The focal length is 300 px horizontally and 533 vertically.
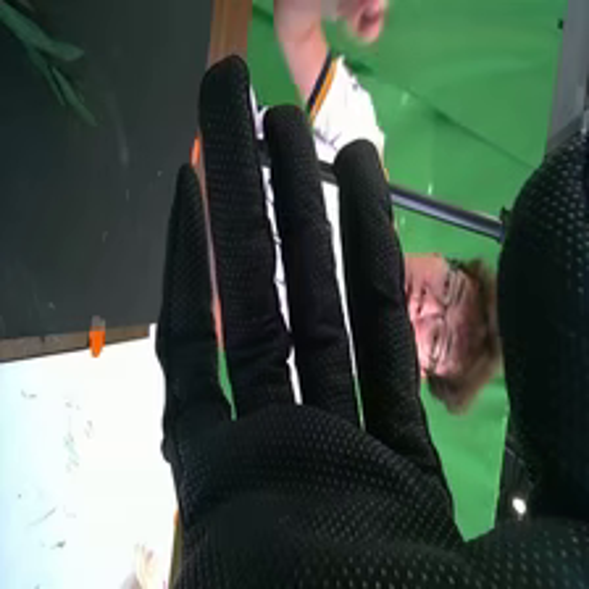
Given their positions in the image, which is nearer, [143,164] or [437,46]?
[143,164]

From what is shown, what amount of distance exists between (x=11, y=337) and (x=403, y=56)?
1048 mm

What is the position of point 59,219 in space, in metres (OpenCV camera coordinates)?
(-0.141, -0.024, 0.174)

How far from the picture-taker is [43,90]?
15.8 centimetres

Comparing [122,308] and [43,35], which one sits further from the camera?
[122,308]

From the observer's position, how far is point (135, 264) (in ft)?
0.812

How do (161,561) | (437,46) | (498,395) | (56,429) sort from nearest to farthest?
(56,429) → (161,561) → (437,46) → (498,395)

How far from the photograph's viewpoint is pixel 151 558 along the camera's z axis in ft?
1.080

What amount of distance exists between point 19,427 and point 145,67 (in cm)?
16.2

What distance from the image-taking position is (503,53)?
991 millimetres

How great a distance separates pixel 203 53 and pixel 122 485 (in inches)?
10.08

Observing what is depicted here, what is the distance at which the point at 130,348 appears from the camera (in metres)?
0.251

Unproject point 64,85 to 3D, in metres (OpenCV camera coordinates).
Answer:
(-0.132, -0.066, 0.166)

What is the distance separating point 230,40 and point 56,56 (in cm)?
28.2

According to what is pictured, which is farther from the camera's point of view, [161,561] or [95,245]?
[161,561]

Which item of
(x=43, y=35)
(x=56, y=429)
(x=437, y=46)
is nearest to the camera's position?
(x=43, y=35)

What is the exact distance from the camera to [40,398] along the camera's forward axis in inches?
6.95

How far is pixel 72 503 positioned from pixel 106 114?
0.511 feet

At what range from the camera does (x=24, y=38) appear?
133 millimetres

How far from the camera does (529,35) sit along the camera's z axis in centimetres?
100.5

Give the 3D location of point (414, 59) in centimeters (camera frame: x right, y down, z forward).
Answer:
(38.1, -42.9, 96.5)

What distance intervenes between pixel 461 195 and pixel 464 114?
0.603ft

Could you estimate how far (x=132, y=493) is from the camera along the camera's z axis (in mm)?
280
